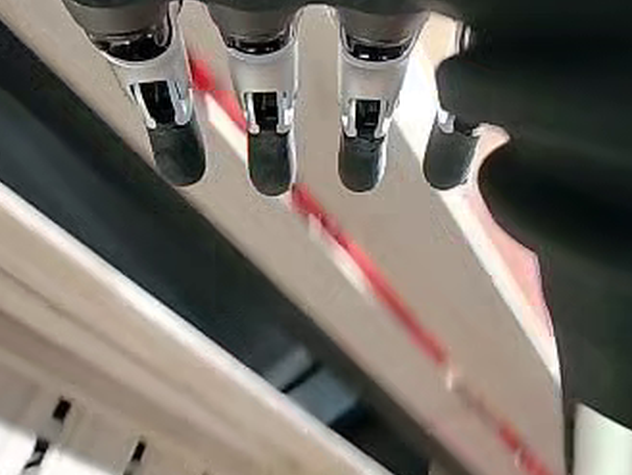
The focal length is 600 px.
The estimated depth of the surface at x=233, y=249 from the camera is 38.7 centimeters.
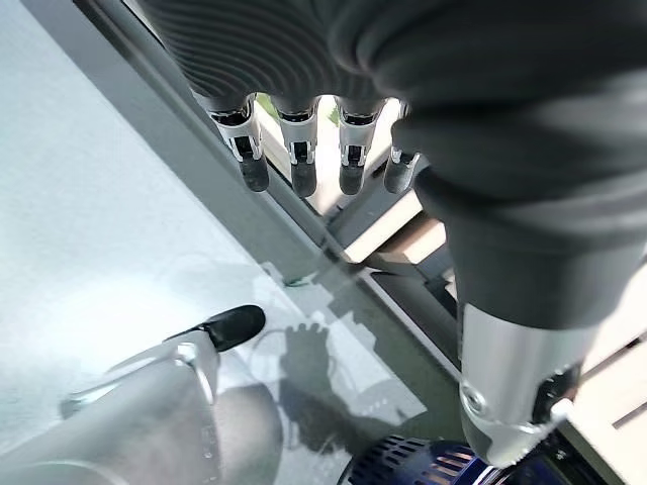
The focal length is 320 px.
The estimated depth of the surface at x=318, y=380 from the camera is 65.9 centimeters.
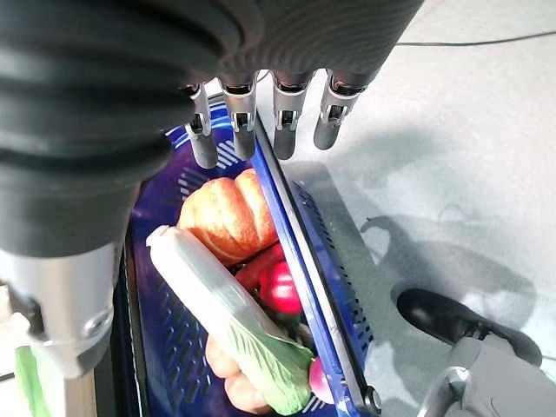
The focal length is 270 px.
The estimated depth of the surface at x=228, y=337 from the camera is 37.5 centimeters.
